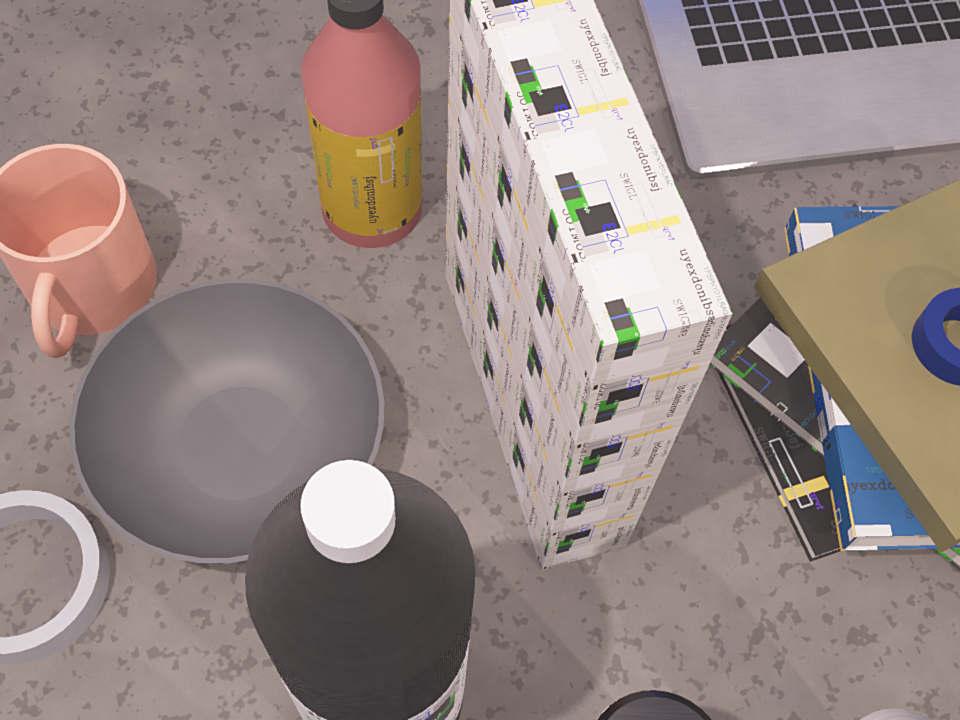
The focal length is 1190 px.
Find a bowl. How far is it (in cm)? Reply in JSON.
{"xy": [220, 414], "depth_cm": 73.4}
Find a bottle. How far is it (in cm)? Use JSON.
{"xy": [364, 596], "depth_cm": 40.9}
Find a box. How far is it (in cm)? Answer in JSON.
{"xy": [570, 268], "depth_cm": 46.5}
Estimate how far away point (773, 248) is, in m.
0.807
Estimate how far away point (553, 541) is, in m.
0.654
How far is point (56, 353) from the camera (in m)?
0.707
